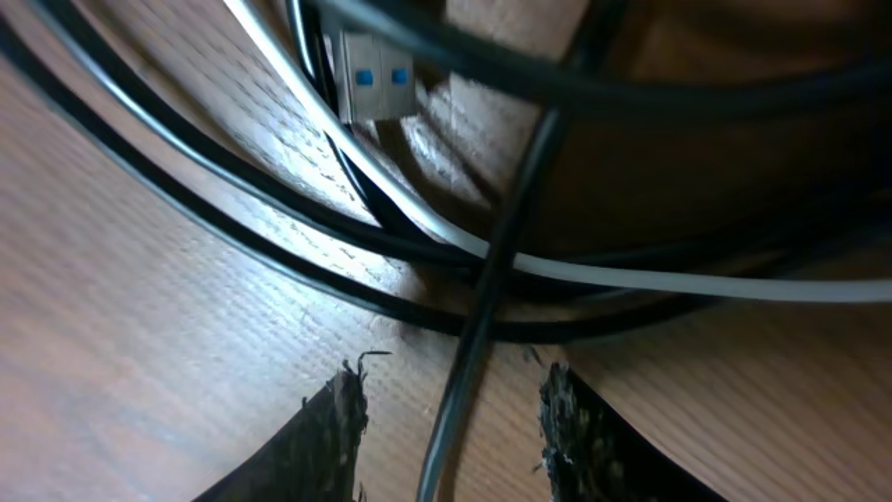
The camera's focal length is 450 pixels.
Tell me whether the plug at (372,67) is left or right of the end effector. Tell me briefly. Horizontally, the plug at (372,67) is offset from the gripper to the left.
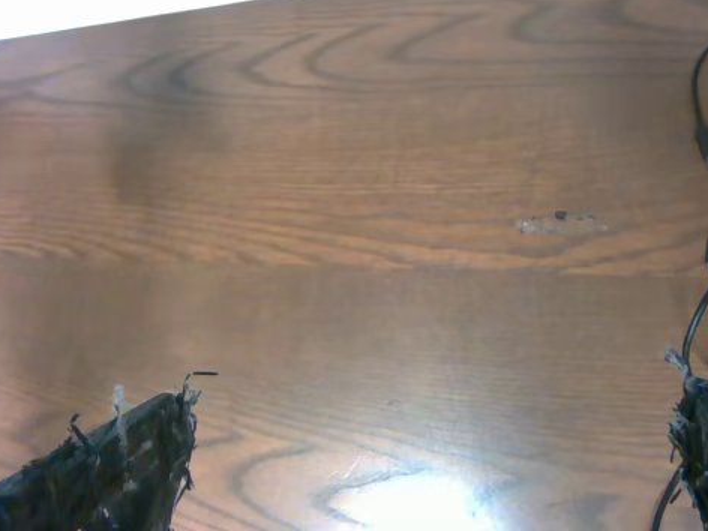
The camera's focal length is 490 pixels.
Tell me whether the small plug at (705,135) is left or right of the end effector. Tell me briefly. Horizontally, the small plug at (705,135) is offset from the gripper to the right.
